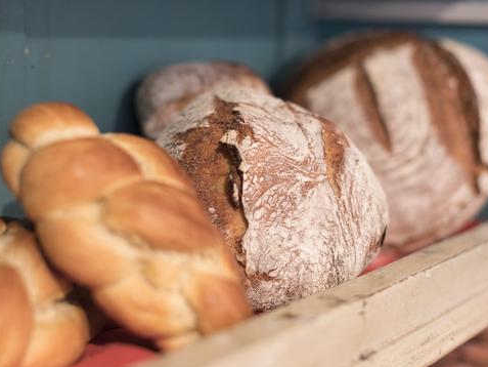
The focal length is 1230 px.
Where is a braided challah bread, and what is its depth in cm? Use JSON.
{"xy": [122, 226], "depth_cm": 104.0}
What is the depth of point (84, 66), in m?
1.482
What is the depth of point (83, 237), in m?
1.035
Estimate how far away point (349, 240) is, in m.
1.288
